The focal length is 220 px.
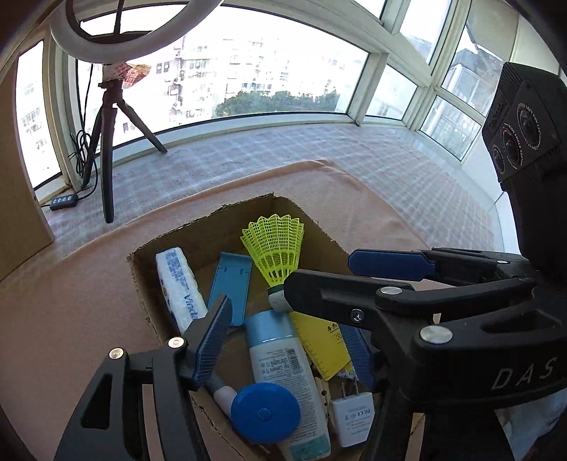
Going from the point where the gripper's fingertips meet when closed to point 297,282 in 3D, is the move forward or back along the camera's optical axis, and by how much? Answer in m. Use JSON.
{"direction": "back", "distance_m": 0.040}

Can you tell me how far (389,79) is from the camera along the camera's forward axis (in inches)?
28.31

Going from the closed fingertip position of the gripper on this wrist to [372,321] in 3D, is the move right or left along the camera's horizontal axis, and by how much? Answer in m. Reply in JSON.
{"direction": "right", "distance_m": 0.028}

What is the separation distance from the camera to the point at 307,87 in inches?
21.25

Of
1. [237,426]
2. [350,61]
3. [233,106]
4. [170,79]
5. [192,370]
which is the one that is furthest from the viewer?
[350,61]

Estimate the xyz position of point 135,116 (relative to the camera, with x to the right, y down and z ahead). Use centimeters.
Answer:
(-23.2, -19.6, 23.8)

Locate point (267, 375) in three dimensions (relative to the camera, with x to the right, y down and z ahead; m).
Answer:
(-0.013, 0.105, 0.148)

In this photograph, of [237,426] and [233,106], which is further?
[233,106]

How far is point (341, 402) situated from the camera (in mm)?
141

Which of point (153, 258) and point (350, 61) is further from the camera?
point (350, 61)

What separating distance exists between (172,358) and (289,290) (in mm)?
57

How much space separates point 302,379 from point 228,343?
7.6cm

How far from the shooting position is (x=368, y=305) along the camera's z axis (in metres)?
0.064

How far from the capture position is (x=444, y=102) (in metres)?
0.899

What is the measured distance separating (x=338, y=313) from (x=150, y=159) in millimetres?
427

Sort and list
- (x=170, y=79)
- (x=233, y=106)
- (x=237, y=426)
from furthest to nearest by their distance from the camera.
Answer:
(x=233, y=106), (x=170, y=79), (x=237, y=426)

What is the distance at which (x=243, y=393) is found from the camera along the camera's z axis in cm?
12.6

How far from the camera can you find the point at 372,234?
0.326 metres

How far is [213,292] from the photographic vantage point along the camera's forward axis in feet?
0.665

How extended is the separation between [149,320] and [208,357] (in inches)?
3.10

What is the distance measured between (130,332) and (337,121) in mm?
811

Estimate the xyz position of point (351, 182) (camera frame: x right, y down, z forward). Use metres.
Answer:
(0.133, -0.117, 0.409)

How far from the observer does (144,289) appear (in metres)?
0.146

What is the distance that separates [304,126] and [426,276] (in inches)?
23.42

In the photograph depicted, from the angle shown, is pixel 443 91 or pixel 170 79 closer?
pixel 170 79

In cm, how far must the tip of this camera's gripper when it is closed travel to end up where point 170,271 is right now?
9.3

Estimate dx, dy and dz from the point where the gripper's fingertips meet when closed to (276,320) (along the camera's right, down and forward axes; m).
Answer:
(-0.007, 0.033, 0.049)
